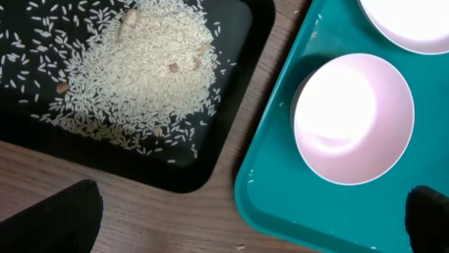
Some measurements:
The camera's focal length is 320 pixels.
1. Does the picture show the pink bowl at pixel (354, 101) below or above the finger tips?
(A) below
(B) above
(B)
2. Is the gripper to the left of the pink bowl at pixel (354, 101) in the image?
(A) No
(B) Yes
(B)
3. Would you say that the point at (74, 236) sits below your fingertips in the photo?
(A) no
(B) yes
(B)
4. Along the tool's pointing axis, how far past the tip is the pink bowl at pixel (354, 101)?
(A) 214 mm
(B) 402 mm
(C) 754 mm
(A)
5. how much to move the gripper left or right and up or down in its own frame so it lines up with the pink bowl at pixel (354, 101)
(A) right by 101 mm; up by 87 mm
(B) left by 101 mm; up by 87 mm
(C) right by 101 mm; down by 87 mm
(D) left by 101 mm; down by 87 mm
(C)
